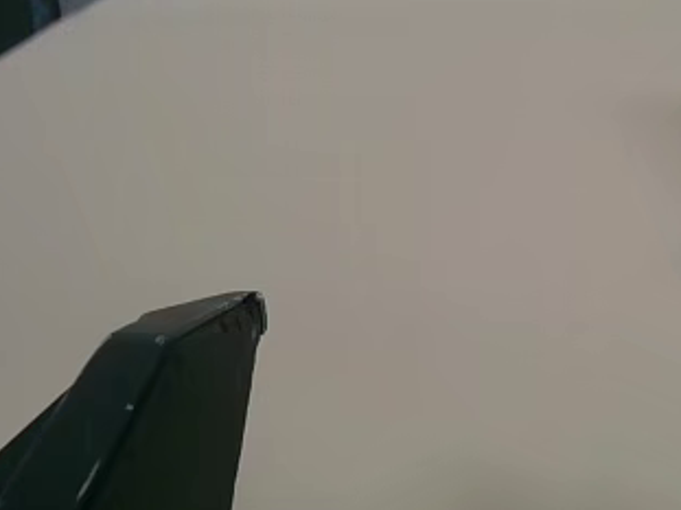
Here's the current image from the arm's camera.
How far into the scene is pixel (x=198, y=458), counting from the camera? Roughly is fine.
I'd say 0.08m.
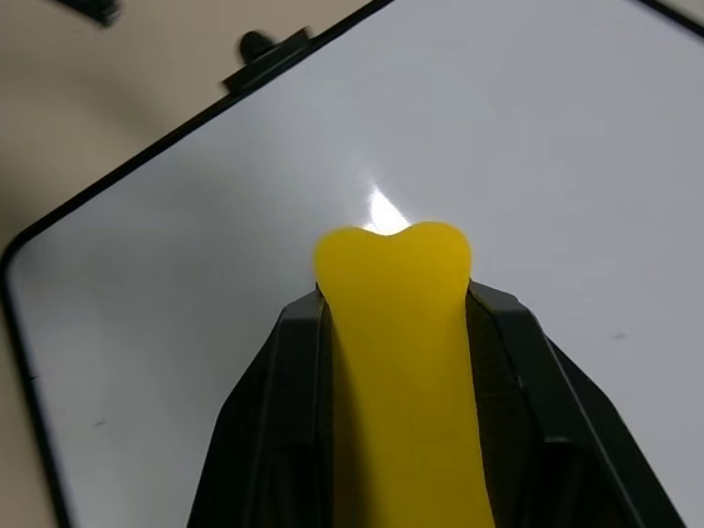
How far into the scene is pixel (x=348, y=338), counting from the camera? Roughly is fine.
I'd say 0.09m.
